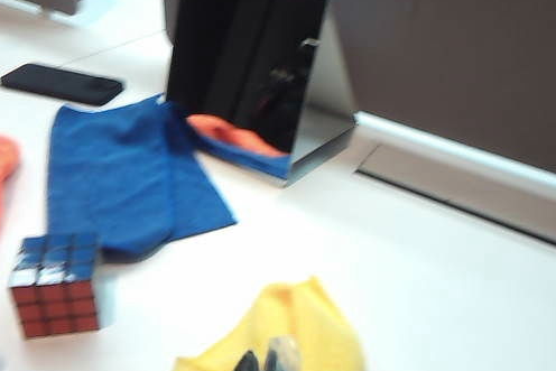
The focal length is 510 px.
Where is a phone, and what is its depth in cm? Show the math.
Location: (54, 82)
Edge pixels: (8, 73), (117, 95)
Apparent size = sqrt((117 - 8)^2 + (95 - 73)^2) = 111 px
Actual size: about 16.7 cm
Depth = focal length * actual size / apparent size = 510 * 16.7 / 111 = 76.7 cm
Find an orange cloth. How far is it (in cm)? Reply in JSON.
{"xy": [213, 127], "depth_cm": 63.8}
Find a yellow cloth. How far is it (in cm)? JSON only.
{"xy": [298, 309], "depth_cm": 38.0}
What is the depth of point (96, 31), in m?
0.966
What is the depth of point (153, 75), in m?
0.833
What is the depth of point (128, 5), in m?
1.126
